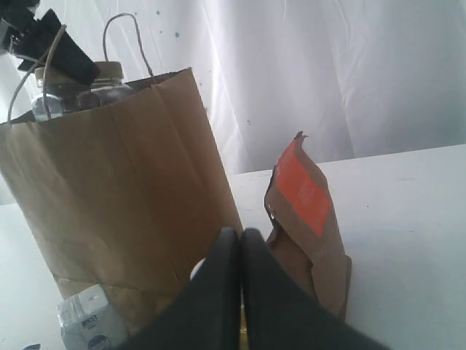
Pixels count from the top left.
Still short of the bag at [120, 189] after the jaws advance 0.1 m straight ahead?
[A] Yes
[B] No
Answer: [A] Yes
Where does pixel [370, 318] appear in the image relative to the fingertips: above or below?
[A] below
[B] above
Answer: [A] below
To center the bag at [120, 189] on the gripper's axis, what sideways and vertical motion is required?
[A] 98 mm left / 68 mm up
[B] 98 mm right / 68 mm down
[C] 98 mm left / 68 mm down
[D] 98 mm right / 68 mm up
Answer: [C] 98 mm left / 68 mm down
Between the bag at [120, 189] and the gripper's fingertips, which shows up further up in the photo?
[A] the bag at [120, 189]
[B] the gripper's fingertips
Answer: [A] the bag at [120, 189]
